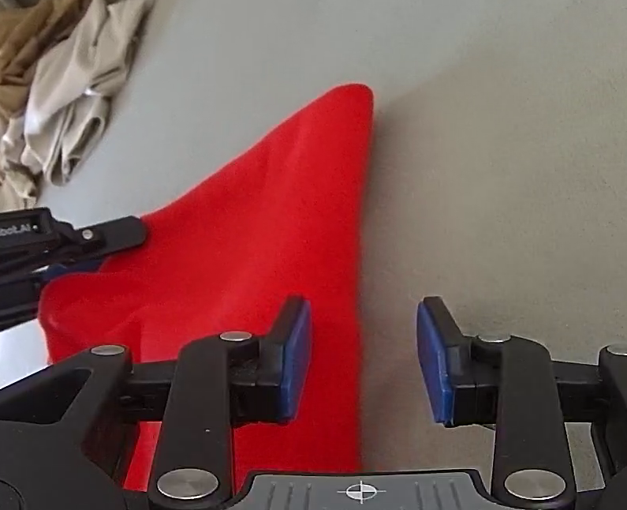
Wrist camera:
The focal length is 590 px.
What's the distance from my viewpoint to the point at [221, 13]? 36.4 cm
Check which of the point at [222, 134] and the point at [475, 309] is farther from the camera. The point at [222, 134]
Estimate how far from the lens the point at [136, 112] is. 42.1 cm
